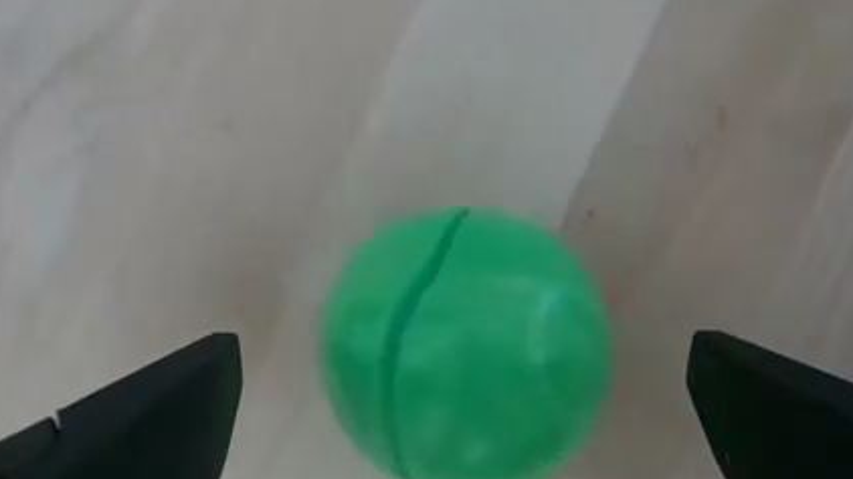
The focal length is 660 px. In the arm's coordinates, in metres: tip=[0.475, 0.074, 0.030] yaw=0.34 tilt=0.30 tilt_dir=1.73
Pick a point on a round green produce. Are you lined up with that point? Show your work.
Round green produce: pixel (463, 354)
Going straight down, the gripper lands at: (472, 366)
Offset right in the image ≈ -0.004 m
Offset up in the image ≈ 0.006 m
Image right, in the arm's axes = (cos(yaw), sin(yaw)) = (cos(0.34), sin(0.34)) = (0.943, 0.333)
Image up, in the arm's axes = (-sin(yaw), cos(yaw)) = (-0.333, 0.943)
Move = offset right × image right + offset up × image up = -0.004 × (0.943, 0.333) + 0.006 × (-0.333, 0.943) = (-0.006, 0.004) m
New position = tip + move = (0.475, 0.074) + (-0.006, 0.004) = (0.469, 0.078) m
Distance to move = √((-0.006)² + 0.004²) = 0.007 m
Lined up (within 0.02 m)? 0.007 < 0.02, so yes
